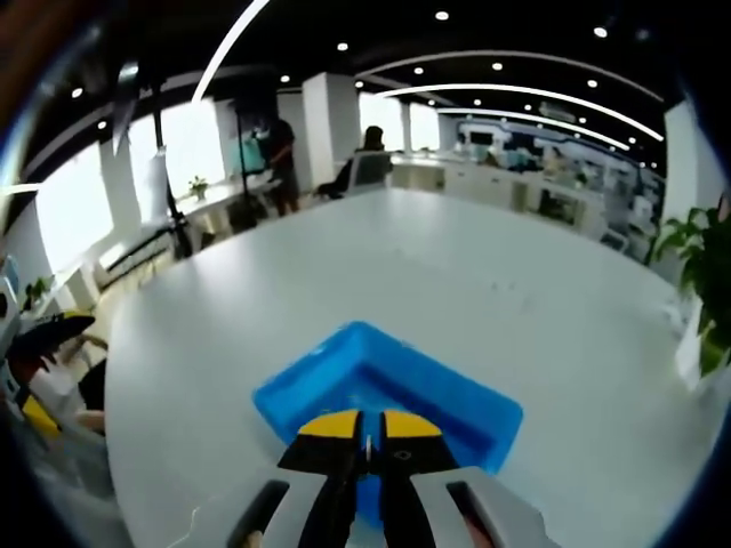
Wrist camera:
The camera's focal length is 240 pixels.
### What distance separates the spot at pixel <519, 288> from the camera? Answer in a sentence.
From the lens, the spot at pixel <519, 288> is about 348 mm away.

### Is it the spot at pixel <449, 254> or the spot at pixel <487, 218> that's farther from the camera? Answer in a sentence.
In terms of distance to the camera, between the spot at pixel <449, 254> and the spot at pixel <487, 218> the larger belongs to the spot at pixel <487, 218>.

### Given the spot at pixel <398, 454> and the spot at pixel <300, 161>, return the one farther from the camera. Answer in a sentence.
As for the spot at pixel <398, 454> and the spot at pixel <300, 161>, the farther away is the spot at pixel <300, 161>.

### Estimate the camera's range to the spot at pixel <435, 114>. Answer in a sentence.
Relative to the camera, the spot at pixel <435, 114> sits at a depth of 4720 mm.

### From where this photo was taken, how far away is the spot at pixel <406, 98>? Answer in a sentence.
The z-distance from the camera to the spot at pixel <406, 98> is 4264 mm.

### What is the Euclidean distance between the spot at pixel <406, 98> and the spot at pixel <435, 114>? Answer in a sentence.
The distance separating the spot at pixel <406, 98> and the spot at pixel <435, 114> is roughly 938 mm.

